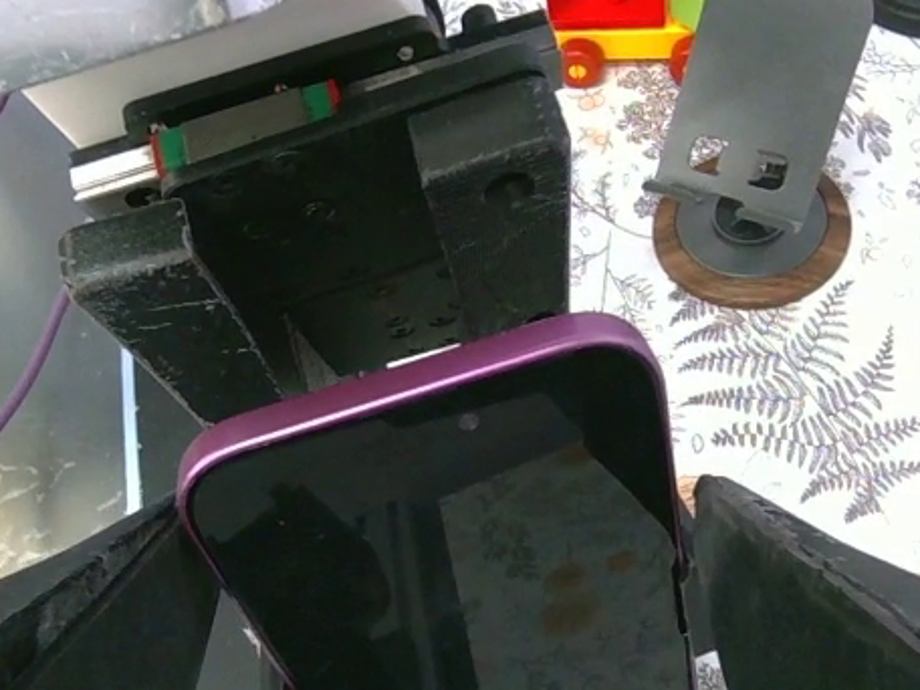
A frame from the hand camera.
- Where does the wooden disc located at (735,293) sit laterally compared with the fingertips? Roughly is fine. Write numbers in words.
- right five inches
- Relative to my gripper, is the purple-pink case located at (569,333) on the left or the right?
- right
- In the direction the fingers point, how far is the wooden disc located at (735,293) ahead of the jaws? Roughly is fine. Write numbers in words.
- nine inches
